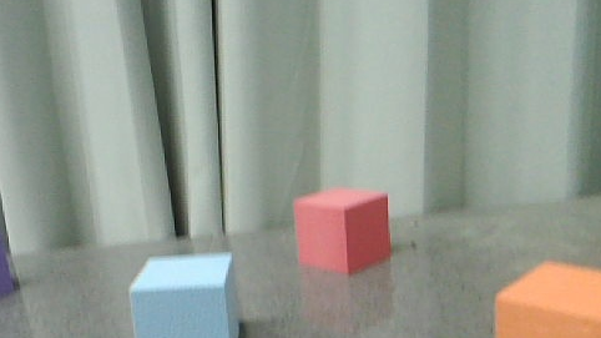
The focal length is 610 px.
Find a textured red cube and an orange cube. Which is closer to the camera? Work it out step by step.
Textured red cube: at (342, 222), depth ≈ 52.6 cm
Orange cube: at (571, 322), depth ≈ 28.0 cm
Comparison: 28.0 < 52.6
Closer to the camera: orange cube
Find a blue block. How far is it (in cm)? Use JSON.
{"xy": [183, 303], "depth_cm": 37.9}
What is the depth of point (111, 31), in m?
0.658
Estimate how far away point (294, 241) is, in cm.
65.3
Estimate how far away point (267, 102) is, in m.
0.690
